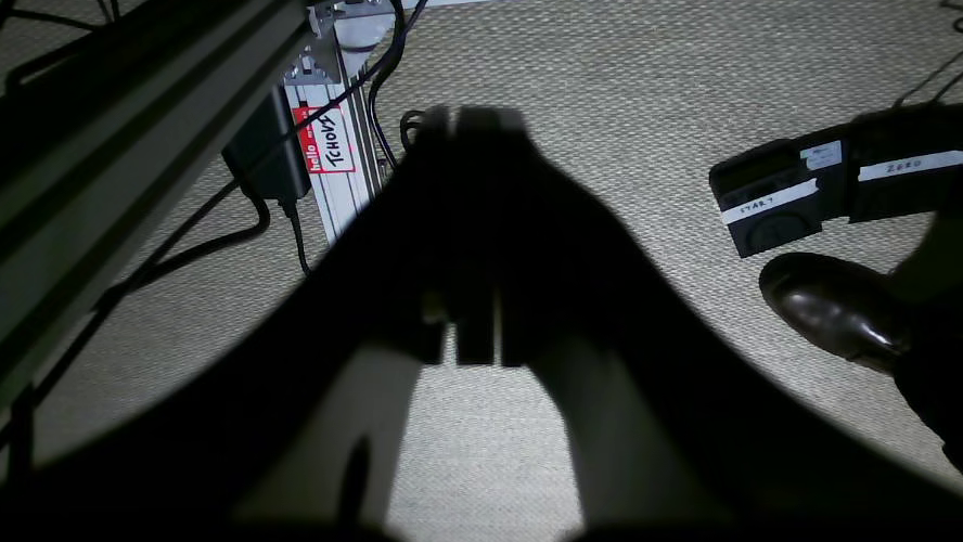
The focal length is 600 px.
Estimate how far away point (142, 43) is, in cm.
32.6
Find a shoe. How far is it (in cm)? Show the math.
Location: (837, 311)
Edge pixels: (761, 274), (912, 337)
Size in pixels = √((912 - 761)² + (337 - 274)²) = 164 px
Actual size ≈ 19.3 cm
Depth = focal length × actual size / size in pixels = 600 × 19.3 / 164 = 70.6 cm
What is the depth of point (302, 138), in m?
0.67
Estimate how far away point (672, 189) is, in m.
0.71
